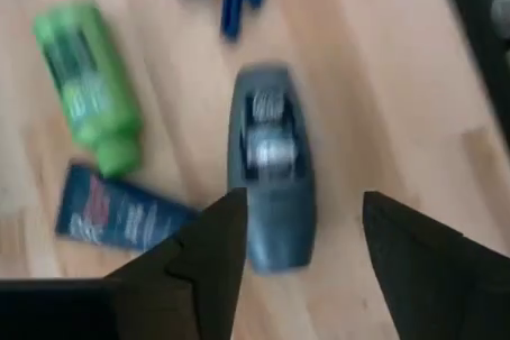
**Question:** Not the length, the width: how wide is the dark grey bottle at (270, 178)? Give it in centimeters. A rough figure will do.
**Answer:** About 4 centimeters

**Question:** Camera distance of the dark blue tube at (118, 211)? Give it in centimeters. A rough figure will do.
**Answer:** About 20 centimeters

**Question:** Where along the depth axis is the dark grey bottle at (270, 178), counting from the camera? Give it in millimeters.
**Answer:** About 178 millimeters

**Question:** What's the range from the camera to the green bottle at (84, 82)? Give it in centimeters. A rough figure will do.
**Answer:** About 20 centimeters

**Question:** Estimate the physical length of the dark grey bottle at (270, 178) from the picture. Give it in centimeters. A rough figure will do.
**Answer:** About 11 centimeters

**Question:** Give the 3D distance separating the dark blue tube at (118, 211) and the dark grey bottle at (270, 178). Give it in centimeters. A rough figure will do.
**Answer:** About 9 centimeters

